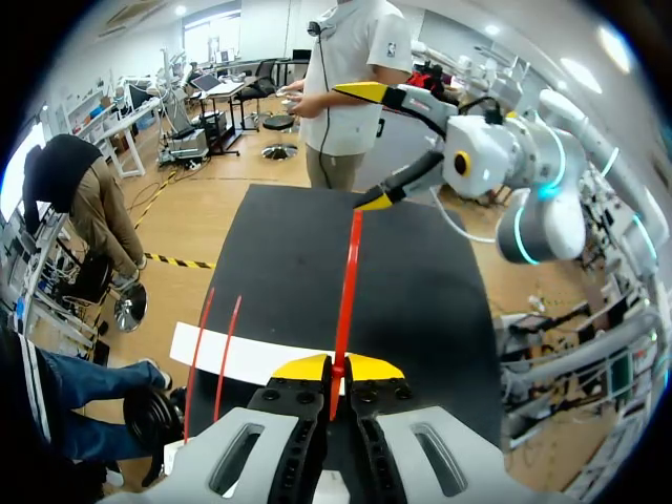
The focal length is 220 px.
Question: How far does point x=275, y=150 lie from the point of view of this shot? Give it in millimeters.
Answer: ~2046 millimeters

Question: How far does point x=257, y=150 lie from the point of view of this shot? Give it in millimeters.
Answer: ~2071 millimeters

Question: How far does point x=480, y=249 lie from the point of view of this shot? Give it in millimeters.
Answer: ~1723 millimeters

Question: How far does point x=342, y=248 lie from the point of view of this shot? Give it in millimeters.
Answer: ~527 millimeters

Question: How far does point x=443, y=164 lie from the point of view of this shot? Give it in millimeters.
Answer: ~225 millimeters

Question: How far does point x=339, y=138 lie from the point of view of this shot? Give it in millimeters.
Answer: ~688 millimeters

